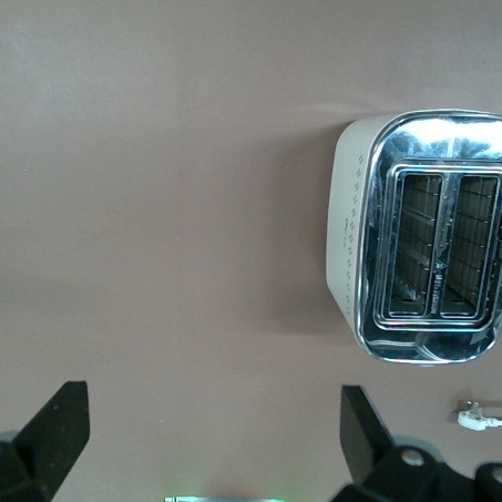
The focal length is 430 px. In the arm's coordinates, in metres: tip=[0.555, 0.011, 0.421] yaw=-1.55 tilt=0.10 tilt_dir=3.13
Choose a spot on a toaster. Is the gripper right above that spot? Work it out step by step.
Toaster: pixel (429, 185)
Where the gripper would land: (236, 216)
Gap right in the image: about 0.186 m
Gap up in the image: about 0.053 m
Image right, in the arm's axes = (cos(yaw), sin(yaw)) = (cos(-1.55), sin(-1.55)) = (0.021, -1.000)
Image up, in the arm's axes = (-sin(yaw), cos(yaw)) = (1.000, 0.021)
Move = gap right * image right + gap up * image up = 0.186 * (0.021, -1.000) + 0.053 * (1.000, 0.021) = (0.057, -0.185) m
Goal = tip + move = (0.555, 0.011) + (0.057, -0.185) = (0.612, -0.174) m
Distance to move = sqrt(0.057^2 + (-0.185)^2) = 0.194 m
Lined up (within 0.02 m)? 0.194 >= 0.02, so no
